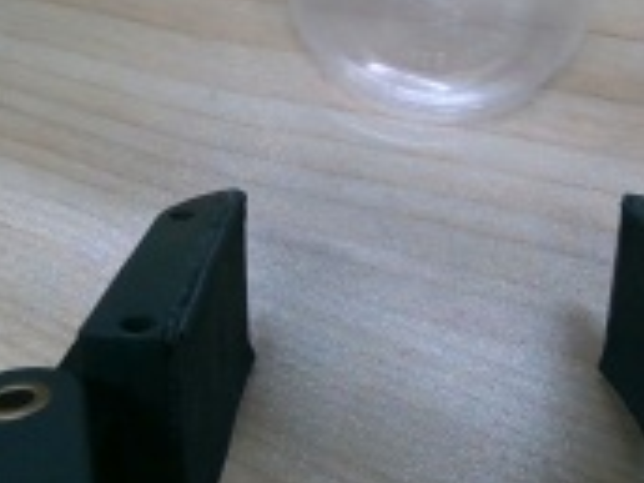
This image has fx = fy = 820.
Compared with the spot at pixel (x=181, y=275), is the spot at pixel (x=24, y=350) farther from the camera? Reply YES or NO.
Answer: YES
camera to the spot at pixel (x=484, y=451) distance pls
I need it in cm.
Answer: 10
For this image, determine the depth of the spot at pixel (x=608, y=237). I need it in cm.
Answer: 12
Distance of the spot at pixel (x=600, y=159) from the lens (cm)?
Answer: 12
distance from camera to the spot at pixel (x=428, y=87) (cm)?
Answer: 13
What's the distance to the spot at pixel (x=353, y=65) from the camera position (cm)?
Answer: 13
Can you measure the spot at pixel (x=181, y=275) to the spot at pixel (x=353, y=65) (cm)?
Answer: 6
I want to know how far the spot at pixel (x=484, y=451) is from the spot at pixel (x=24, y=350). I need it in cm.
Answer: 6
